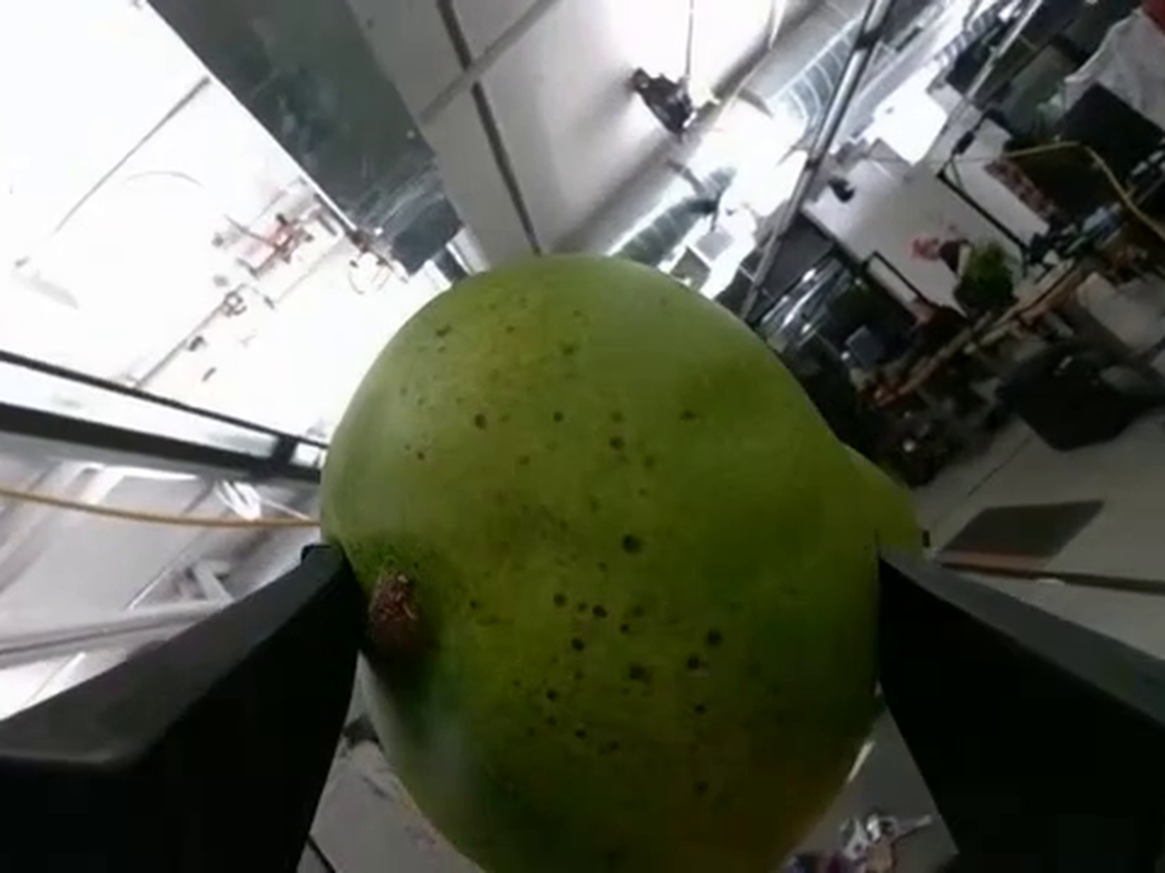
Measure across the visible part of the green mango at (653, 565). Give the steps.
Physical size ≈ 6.5 cm
Edges: (350, 565), (877, 565)
Size in pixels = 877 − 350 = 527 px
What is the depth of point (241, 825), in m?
0.07
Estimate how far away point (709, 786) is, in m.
0.09
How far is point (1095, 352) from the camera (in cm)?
351.3
